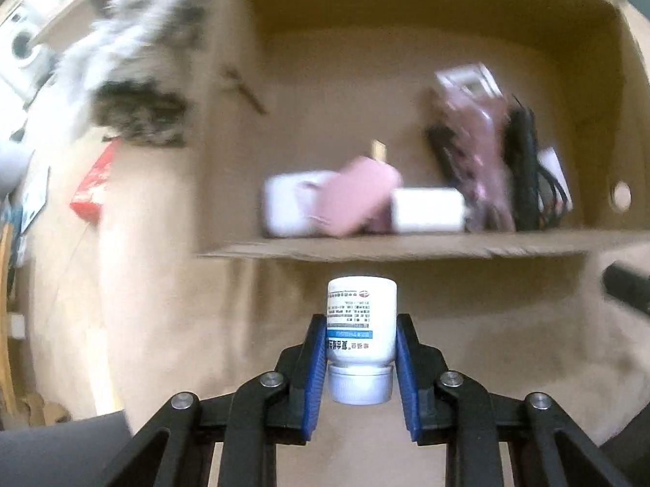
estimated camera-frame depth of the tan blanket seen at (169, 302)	18 centimeters
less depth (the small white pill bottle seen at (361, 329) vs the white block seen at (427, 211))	the small white pill bottle
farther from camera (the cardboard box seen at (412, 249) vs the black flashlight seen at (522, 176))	the black flashlight
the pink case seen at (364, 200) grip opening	4 centimeters
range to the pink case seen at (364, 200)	17 centimeters
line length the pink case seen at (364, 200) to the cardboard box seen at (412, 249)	6 centimeters
